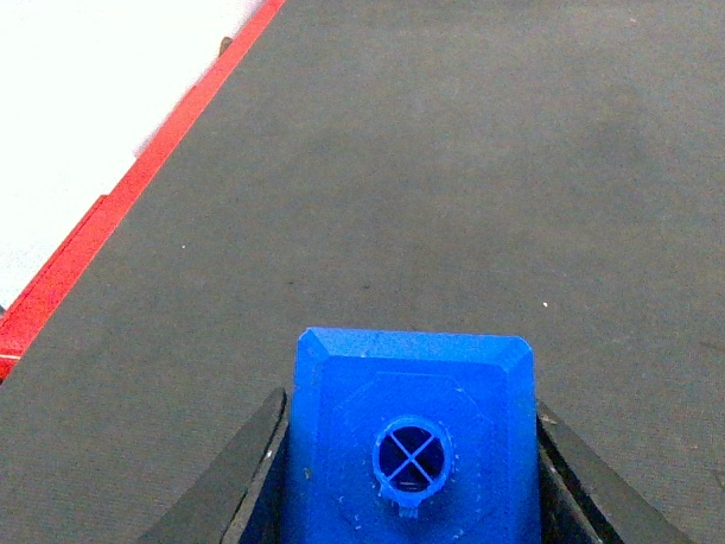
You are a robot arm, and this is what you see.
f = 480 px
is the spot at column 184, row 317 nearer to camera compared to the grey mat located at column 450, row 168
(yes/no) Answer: yes
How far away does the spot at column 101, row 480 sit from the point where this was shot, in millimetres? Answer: approximately 329 millimetres
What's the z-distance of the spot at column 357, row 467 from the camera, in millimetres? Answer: approximately 77 millimetres
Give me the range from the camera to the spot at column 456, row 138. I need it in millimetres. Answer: approximately 583 millimetres
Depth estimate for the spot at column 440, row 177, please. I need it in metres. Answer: approximately 0.531 metres
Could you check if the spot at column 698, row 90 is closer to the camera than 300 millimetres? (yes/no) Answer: no
